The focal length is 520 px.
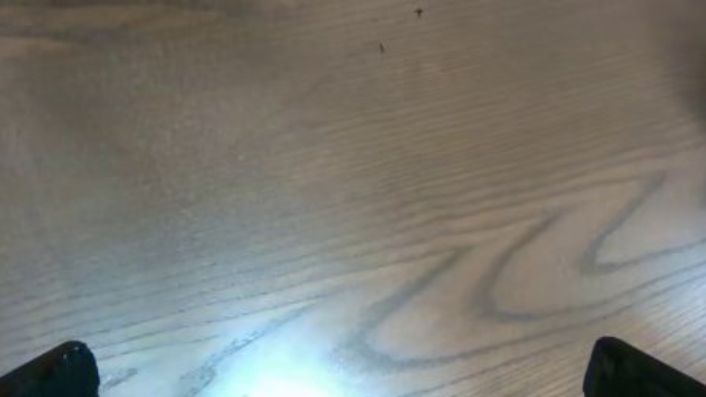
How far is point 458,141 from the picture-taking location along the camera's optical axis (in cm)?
35.7

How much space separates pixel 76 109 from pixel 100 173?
0.037 metres

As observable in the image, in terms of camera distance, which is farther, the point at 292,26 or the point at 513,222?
the point at 513,222

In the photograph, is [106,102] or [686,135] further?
[686,135]

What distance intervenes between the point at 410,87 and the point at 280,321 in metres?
0.173

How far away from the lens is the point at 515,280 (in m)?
0.375

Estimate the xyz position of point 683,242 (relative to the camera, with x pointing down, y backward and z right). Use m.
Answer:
(0.036, -0.433, 0.271)

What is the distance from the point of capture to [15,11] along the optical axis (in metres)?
0.261

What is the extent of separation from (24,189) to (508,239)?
0.307 m

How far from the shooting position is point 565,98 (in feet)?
1.275

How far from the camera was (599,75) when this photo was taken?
1.312 ft

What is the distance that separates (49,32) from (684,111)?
0.468 meters

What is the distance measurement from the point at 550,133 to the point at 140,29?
0.288 metres

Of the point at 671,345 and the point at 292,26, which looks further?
the point at 671,345

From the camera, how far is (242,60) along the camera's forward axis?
0.304 meters

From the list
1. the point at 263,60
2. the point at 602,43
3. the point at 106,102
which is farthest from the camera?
the point at 602,43

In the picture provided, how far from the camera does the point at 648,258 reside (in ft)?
1.377

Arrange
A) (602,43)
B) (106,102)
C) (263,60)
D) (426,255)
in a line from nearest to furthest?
(106,102) < (263,60) < (426,255) < (602,43)

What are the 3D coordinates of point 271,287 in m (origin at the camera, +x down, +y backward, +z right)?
(0.054, -0.312, -0.050)

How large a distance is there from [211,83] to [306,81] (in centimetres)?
5.8

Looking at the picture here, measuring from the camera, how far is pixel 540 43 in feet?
1.246

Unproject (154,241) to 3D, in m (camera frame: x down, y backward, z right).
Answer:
(0.024, -0.288, -0.113)

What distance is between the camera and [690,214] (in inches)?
17.16
